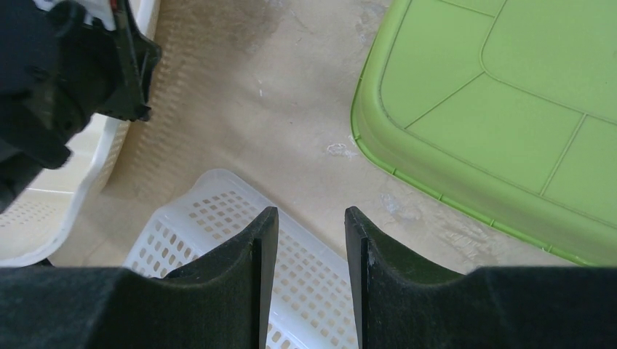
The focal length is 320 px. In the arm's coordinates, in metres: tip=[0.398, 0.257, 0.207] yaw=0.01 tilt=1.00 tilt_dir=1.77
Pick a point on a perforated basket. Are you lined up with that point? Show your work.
Perforated basket: at (191, 225)
Going straight down, the gripper lands at: (363, 206)
Offset right in the picture ≈ -0.141 m
Offset up in the picture ≈ -0.016 m
Picture right, in the arm's axes = (cos(yaw), sin(yaw)) = (cos(0.01), sin(0.01)) = (1.000, 0.010)
Picture up, in the arm's axes = (-sin(yaw), cos(yaw)) = (-0.010, 1.000)
Move = offset right · picture right + offset up · picture up = -0.141 · (1.000, 0.010) + (-0.016) · (-0.010, 1.000) = (-0.141, -0.017) m
New position = tip + move = (0.398, 0.257) + (-0.141, -0.017) = (0.257, 0.240) m
Distance to move = √((-0.141)² + (-0.017)²) = 0.142 m
Lined up (within 0.02 m)? 0.142 ≥ 0.02, so no
